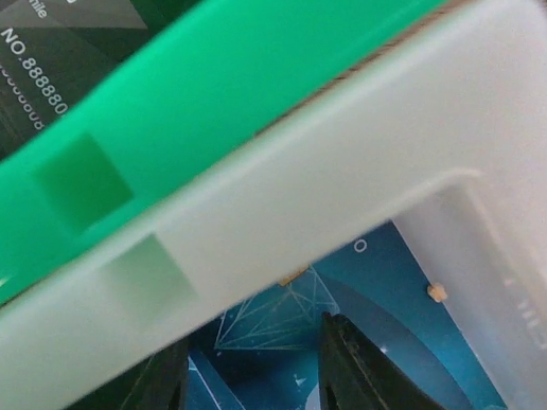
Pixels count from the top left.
What distance is pixel column 212, row 366 from the camera at?
~11.0cm
Give the range difference of pixel column 233, row 379 relative to pixel column 170, row 377.
~3.0cm
how far away is pixel column 380, row 316 from the camera in this shot
~11.2cm
What distance separates pixel column 310, row 297 from the camera?
~10.9cm
Where along the depth axis is pixel column 186, row 353, counting from the camera?
~10.0cm
What's the z-distance of pixel column 310, row 303 from the camera?
~10.9cm
